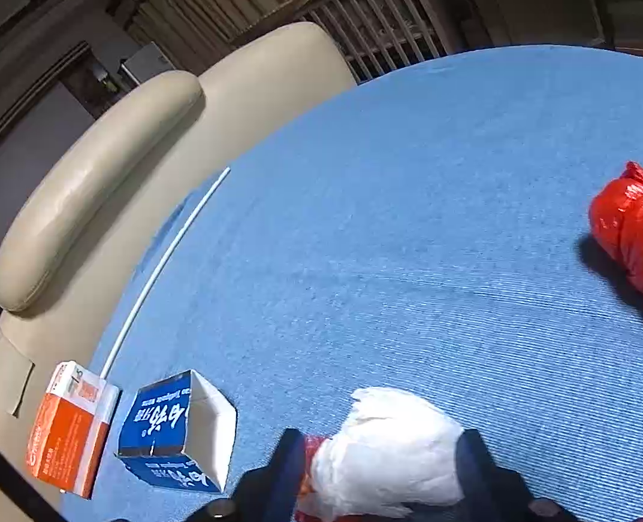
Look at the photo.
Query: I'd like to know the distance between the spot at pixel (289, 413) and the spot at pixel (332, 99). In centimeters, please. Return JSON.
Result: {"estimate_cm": 53.9}
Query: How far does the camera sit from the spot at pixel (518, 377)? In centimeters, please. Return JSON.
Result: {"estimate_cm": 13.7}
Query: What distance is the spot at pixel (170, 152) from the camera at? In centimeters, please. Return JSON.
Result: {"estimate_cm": 61.7}
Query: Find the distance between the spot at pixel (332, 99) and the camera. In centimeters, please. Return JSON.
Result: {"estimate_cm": 59.3}
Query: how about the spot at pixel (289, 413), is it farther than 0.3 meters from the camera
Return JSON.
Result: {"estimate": false}
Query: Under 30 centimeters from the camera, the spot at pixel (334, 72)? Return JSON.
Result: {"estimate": false}
